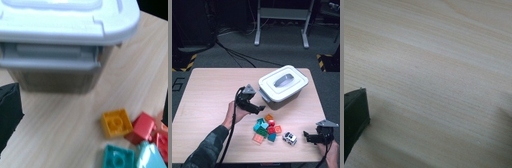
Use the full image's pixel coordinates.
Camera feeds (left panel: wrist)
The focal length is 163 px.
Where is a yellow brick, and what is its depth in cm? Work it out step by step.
Position in the image: (115, 121)
Edges: (111, 110), (120, 136)
Size in pixels = √((120 - 111)² + (136 - 110)²) = 28 px
Actual size ≈ 3.4 cm
Depth = focal length × actual size / size in pixels = 163 × 3.4 / 28 = 19.8 cm
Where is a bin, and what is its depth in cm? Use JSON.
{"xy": [46, 30], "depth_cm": 13.4}
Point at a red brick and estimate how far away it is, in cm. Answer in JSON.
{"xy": [144, 127], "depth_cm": 19.7}
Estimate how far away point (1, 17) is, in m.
0.141
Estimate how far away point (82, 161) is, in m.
0.199
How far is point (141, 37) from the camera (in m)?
0.350
